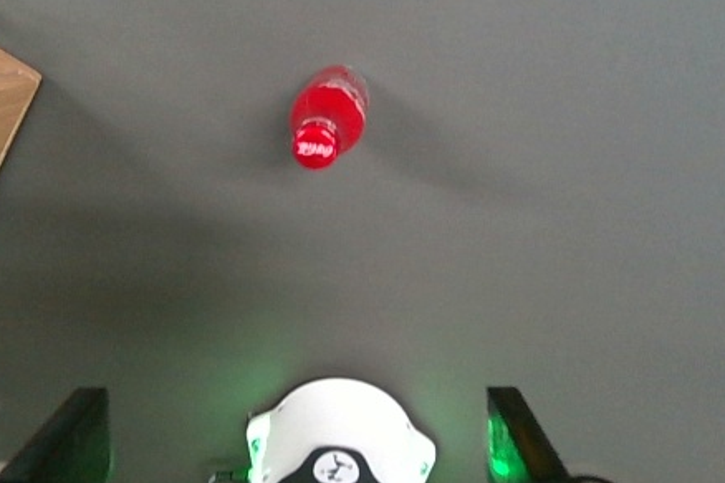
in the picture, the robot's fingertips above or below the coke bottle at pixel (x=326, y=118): below
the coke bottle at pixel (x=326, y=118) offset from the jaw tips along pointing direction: 10.4 inches
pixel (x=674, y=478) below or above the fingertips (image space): below
